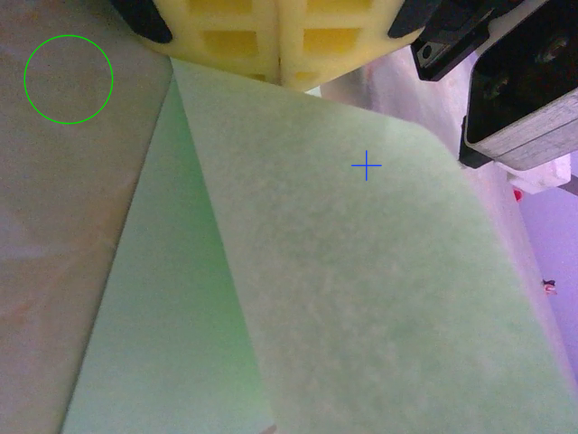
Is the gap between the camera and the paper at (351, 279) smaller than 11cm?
Yes.
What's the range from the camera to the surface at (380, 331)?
The camera is 6.0cm from the surface at (380, 331).
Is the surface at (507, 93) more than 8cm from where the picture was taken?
Yes.
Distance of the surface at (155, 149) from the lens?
Close to 6.2cm.
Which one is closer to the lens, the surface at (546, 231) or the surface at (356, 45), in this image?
The surface at (356, 45) sits closer.
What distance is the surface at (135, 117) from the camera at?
It's about 6.1cm away.
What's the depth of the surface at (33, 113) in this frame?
Roughly 4.8cm.
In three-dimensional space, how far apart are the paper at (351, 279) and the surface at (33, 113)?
It's about 5.5cm.
